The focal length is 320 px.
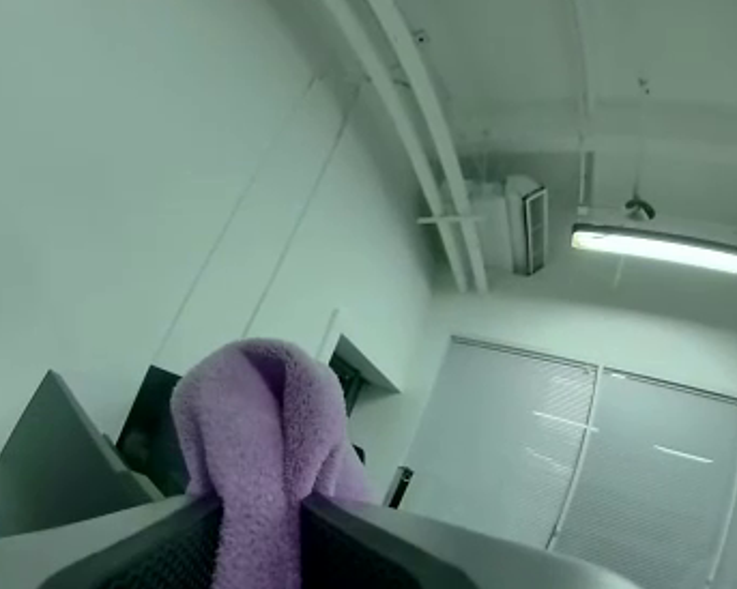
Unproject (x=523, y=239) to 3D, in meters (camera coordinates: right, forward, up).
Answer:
(1.213, 2.598, 0.430)

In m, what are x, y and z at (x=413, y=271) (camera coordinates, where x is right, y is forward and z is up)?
(0.364, 2.718, 0.182)

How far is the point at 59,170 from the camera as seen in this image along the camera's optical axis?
2.068 ft

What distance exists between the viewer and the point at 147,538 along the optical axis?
0.170ft

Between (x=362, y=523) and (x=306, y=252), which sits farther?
(x=306, y=252)

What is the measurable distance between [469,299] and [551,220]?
3.608ft

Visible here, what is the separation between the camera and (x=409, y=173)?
2.57 metres

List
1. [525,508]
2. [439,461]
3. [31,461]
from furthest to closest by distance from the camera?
[439,461] → [525,508] → [31,461]

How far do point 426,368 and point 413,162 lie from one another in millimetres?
1650

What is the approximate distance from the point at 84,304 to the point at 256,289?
2.301 feet

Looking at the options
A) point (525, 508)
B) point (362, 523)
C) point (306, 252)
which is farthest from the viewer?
point (525, 508)

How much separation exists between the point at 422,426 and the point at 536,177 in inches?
87.02

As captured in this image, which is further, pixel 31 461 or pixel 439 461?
pixel 439 461

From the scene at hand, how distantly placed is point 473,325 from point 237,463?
2949mm

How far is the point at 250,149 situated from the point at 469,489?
2557 mm

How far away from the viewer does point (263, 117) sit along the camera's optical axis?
4.257ft

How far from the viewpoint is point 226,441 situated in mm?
85

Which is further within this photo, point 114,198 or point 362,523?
point 114,198

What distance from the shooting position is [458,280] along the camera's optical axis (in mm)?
2916

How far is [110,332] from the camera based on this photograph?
79.2 centimetres

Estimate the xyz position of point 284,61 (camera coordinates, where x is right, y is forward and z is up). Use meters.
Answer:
(-0.330, 1.394, 1.143)

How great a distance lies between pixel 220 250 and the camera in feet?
3.77

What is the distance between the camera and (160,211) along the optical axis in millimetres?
926
